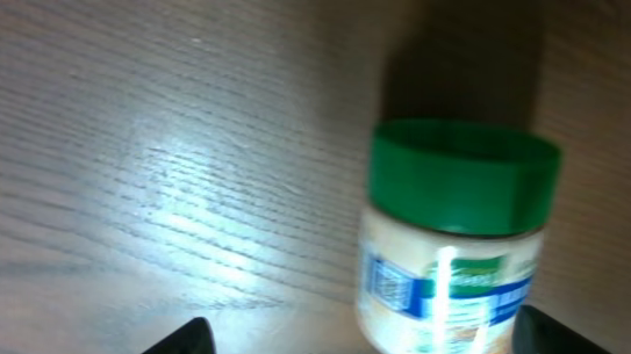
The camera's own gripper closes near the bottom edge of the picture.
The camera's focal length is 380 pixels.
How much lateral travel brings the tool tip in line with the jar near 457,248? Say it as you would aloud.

Right: thirty-one millimetres

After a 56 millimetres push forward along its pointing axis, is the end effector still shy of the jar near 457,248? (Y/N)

N

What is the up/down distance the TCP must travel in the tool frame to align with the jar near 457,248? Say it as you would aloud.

Up: twelve millimetres

